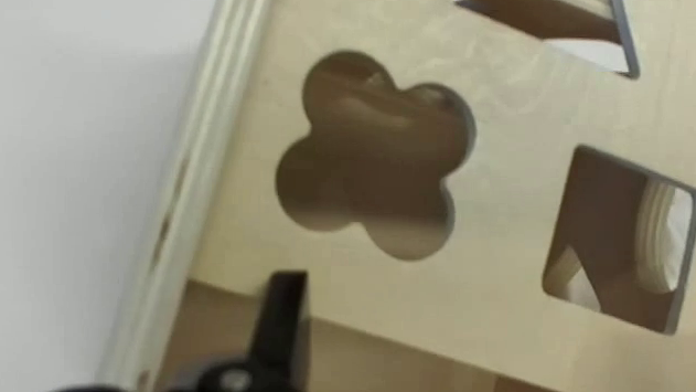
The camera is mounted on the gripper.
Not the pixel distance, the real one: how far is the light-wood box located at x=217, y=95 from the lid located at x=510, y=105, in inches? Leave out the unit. 2.4
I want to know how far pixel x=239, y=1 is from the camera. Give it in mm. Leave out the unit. 150
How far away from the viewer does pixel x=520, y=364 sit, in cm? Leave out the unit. 16.3
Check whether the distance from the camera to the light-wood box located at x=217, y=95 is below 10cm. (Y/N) N
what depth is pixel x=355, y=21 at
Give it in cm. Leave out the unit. 16.0
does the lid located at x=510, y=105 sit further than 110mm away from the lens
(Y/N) Y
